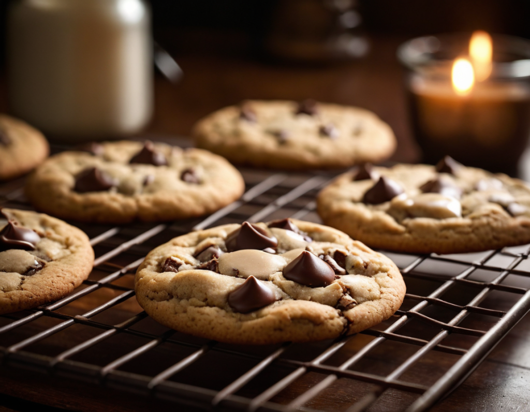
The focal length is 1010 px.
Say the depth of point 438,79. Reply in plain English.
Depth: 43.8 cm.
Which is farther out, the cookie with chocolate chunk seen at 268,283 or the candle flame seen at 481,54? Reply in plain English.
It's the candle flame.
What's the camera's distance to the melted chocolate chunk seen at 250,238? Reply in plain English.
About 31.6 cm from the camera.
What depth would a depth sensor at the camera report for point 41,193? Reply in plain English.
It's 37.8 cm away.
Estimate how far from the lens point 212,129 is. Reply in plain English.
I'd estimate 45.7 cm.
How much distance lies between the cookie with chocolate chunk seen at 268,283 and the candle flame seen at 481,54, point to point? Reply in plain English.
Roughly 21.0 cm in a straight line.
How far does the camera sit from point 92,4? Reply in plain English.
Maybe 43.3 cm.
